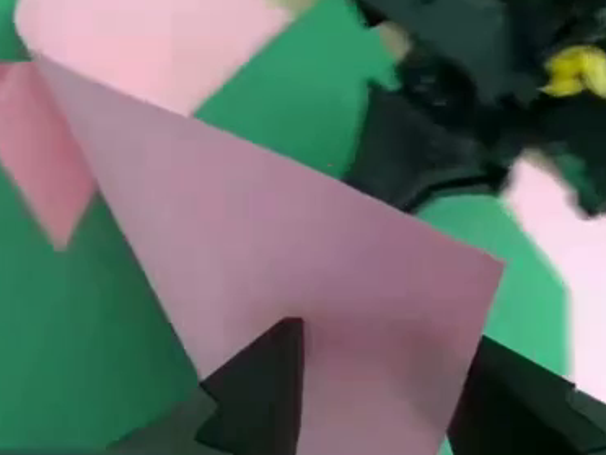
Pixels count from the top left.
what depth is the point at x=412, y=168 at Approx. 24.2 cm
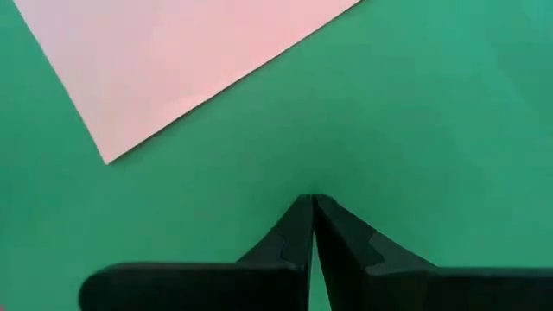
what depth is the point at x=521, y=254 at Approx. 10.6 cm
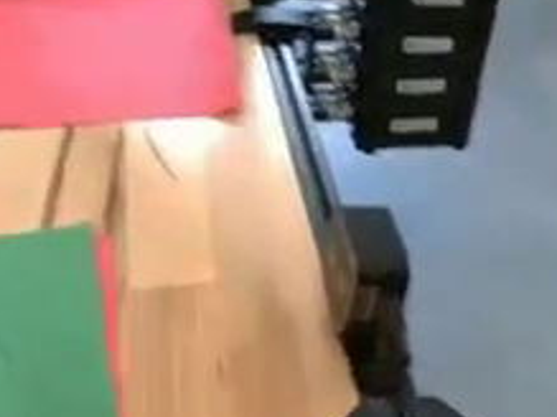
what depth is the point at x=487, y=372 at Approx. 139.6 cm
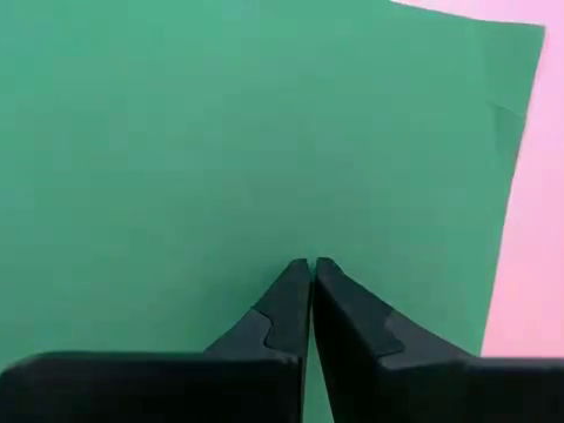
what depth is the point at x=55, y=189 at Approx. 10.0 cm
